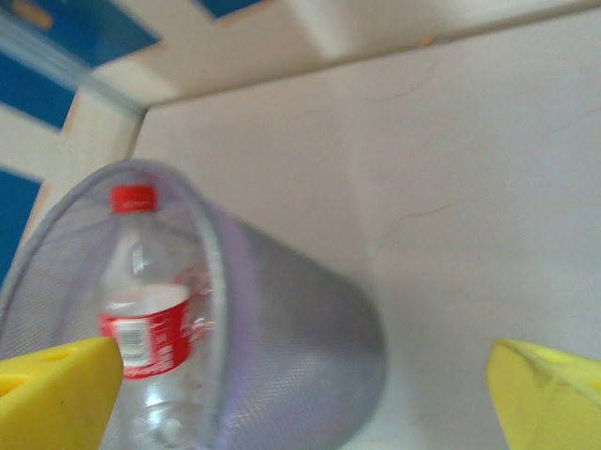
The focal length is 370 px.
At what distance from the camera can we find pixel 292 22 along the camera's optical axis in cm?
51.9

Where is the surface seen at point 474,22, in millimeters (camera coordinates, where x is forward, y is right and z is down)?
(453, 218, -251)

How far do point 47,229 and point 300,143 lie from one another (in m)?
0.352

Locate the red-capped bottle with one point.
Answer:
(141, 308)

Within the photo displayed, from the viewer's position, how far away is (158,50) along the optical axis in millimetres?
646

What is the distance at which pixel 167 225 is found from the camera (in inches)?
9.82

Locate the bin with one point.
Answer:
[300, 318]

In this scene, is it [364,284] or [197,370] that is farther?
[364,284]

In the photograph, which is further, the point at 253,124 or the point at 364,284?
the point at 253,124

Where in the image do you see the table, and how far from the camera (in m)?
[470,187], 0.400 m

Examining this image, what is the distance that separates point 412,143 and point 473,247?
0.489 feet

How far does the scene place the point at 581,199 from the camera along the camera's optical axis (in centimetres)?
34.1

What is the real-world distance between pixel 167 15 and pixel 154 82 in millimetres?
218

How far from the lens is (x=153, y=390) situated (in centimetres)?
22.5

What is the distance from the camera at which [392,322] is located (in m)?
0.403

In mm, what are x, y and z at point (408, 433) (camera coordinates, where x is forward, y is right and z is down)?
(362, 109, 207)

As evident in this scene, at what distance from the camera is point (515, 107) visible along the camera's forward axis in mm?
399

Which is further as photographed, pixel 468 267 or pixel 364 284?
pixel 364 284

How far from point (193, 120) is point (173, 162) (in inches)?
3.69

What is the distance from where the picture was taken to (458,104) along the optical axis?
0.436m
